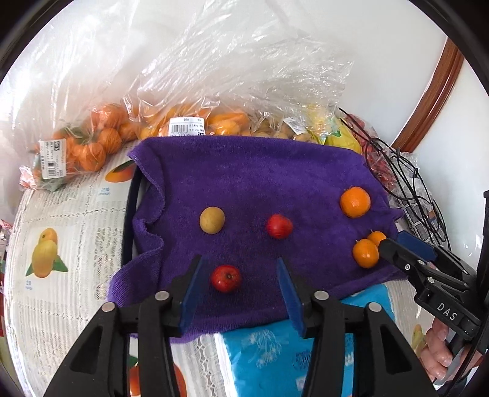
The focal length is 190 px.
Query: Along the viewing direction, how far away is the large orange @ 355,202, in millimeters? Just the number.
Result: 208
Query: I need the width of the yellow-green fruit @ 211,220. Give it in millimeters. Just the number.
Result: 24
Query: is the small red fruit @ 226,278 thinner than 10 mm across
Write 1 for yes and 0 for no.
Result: 0
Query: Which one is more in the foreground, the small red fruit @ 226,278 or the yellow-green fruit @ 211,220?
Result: small red fruit
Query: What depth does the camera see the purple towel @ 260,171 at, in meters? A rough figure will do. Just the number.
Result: 0.24
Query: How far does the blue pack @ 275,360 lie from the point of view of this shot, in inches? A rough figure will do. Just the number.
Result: 3
